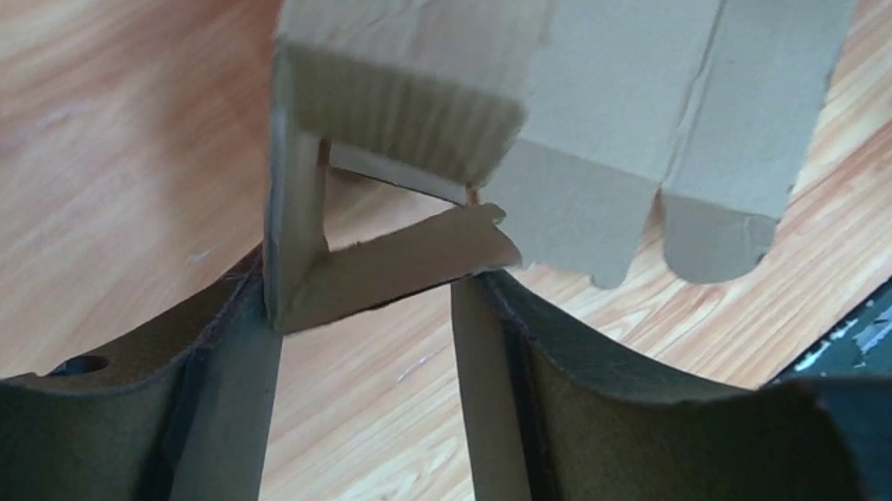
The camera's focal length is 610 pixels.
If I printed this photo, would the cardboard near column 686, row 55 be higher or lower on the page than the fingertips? Higher.
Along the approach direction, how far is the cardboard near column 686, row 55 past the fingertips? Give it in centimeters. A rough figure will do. Approx. 11 centimetres.
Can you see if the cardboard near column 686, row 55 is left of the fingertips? No.
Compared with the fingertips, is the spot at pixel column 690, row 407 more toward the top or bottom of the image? Bottom.
